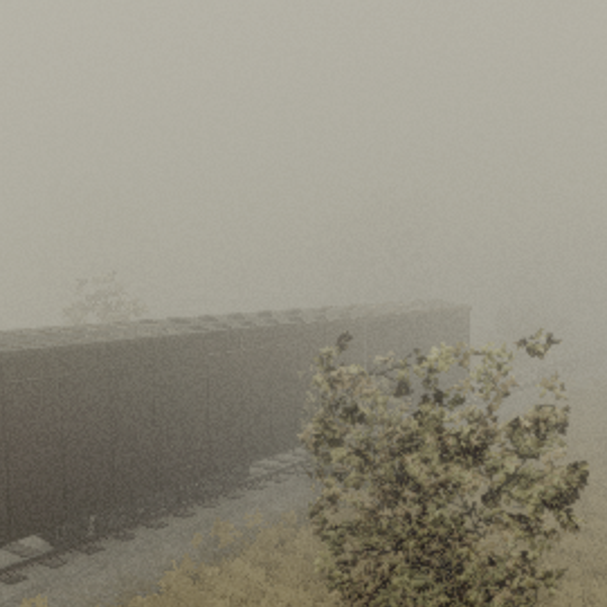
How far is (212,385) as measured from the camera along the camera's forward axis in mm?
17835

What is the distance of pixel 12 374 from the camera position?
42.3 ft

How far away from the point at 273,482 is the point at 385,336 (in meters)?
7.02

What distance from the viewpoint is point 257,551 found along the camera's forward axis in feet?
53.9

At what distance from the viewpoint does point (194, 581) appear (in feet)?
49.8

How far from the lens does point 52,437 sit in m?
13.7

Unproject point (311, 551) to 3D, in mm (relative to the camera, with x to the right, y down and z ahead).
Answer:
(88, 5992, 16856)

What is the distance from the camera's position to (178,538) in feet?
55.0

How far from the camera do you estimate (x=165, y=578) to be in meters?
14.6

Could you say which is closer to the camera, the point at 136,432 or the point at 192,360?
the point at 136,432

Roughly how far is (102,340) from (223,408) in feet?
14.5

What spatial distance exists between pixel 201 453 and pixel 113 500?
2980 millimetres

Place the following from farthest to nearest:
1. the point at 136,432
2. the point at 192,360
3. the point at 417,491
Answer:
the point at 192,360
the point at 136,432
the point at 417,491

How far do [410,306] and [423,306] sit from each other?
87 centimetres

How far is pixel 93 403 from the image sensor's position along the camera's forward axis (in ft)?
47.8

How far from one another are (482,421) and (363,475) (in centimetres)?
195

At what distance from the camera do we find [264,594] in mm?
15056

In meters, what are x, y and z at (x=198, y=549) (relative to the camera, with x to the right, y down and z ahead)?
(-2.52, 5.84, 16.24)

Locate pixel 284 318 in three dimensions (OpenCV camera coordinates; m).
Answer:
(-0.72, 0.56, 21.44)

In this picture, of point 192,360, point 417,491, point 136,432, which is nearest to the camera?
point 417,491

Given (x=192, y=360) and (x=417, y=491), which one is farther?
(x=192, y=360)
